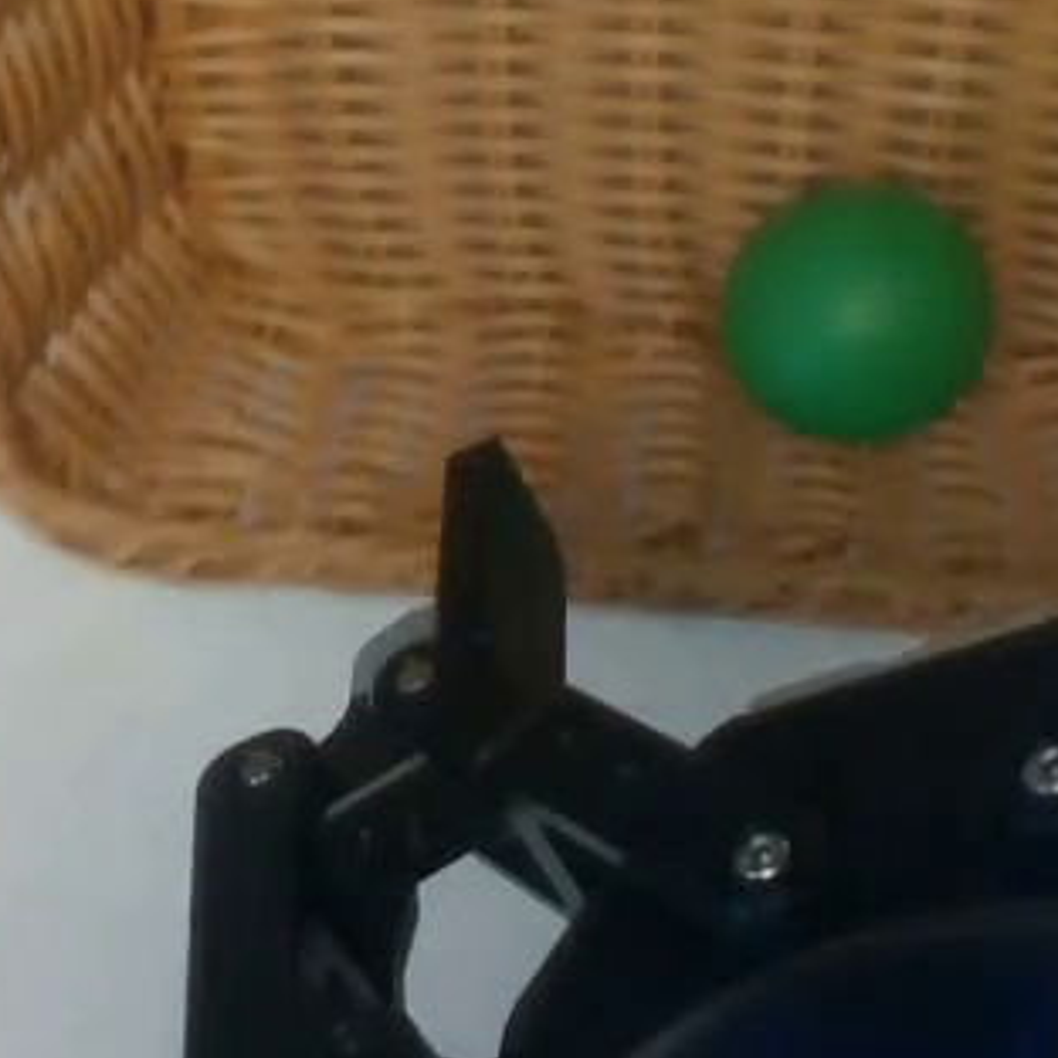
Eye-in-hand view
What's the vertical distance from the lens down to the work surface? The camera is at 34.4 centimetres.
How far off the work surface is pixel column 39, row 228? It's 4.3 centimetres up.
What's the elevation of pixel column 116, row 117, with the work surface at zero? Its height is 2.3 centimetres.
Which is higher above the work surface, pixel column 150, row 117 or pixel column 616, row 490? It's pixel column 616, row 490.
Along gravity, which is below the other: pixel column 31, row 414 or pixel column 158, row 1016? It's pixel column 158, row 1016.
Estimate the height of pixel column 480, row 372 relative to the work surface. Its height is 2.3 centimetres.
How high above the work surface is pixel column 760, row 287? Its height is 3.9 centimetres.
